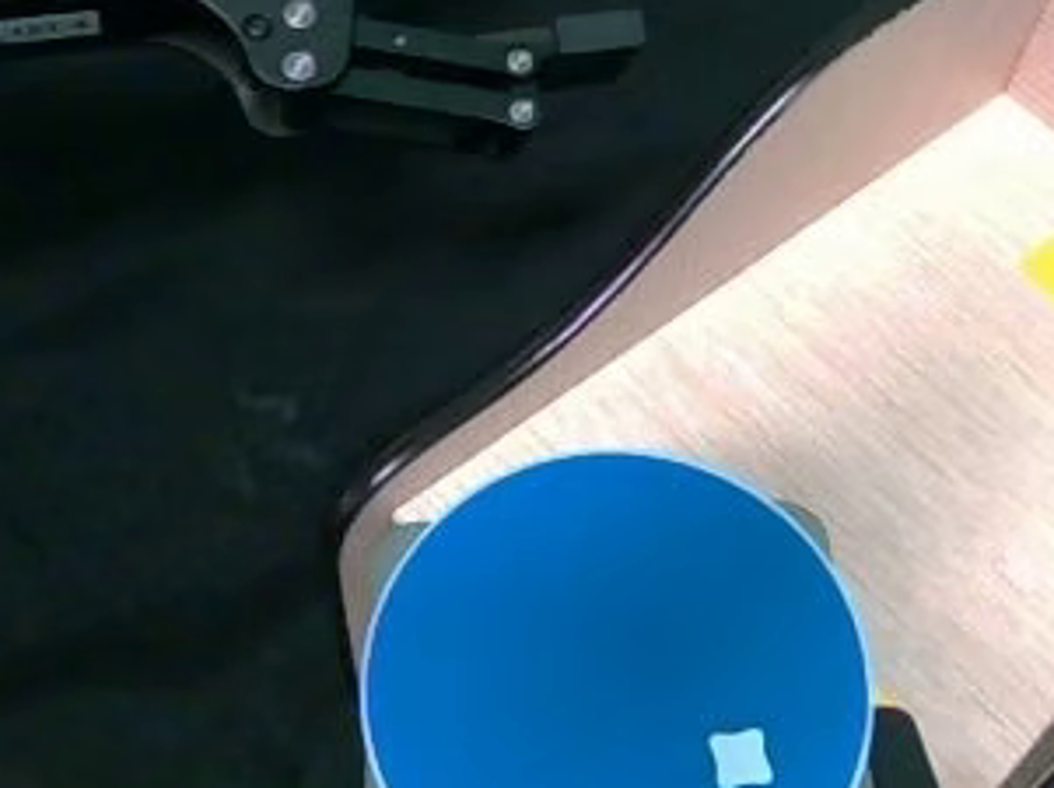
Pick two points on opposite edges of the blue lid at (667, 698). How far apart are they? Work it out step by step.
Physical span ≈ 4.5 cm
Edge pixels: (365, 698), (870, 698)
Span in the image = 870 − 365 = 505 px
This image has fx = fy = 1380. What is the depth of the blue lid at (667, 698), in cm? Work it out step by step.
Distance = focal length × physical span ÷ span in the image = 1380 × 4.5 ÷ 505 = 12.3 cm
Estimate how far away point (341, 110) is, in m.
0.26
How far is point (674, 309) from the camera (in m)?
0.27
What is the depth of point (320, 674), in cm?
31.0
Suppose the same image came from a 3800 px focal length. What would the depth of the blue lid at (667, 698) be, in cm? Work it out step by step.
Distance = focal length × physical span ÷ span in the image = 3800 × 4.5 ÷ 505 = 33.9 cm
